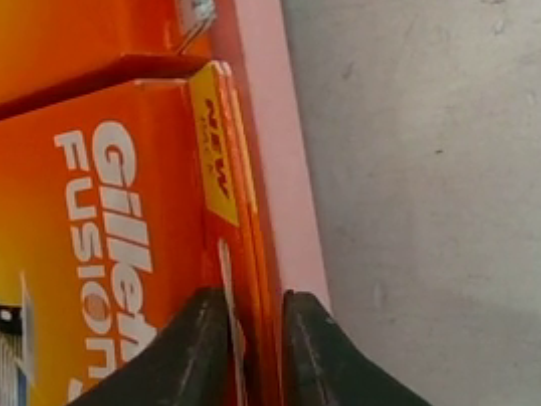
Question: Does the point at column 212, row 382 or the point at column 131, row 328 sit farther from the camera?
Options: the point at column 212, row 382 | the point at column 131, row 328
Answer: the point at column 131, row 328

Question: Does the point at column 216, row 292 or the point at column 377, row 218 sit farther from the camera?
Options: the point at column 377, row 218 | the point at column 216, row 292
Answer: the point at column 377, row 218

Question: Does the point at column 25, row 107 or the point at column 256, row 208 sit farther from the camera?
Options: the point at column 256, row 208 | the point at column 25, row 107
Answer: the point at column 25, row 107

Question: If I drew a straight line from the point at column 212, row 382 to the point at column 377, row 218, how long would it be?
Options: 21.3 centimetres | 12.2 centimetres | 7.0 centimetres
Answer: 7.0 centimetres

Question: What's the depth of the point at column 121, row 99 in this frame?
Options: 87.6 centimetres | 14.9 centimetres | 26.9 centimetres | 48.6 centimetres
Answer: 14.9 centimetres

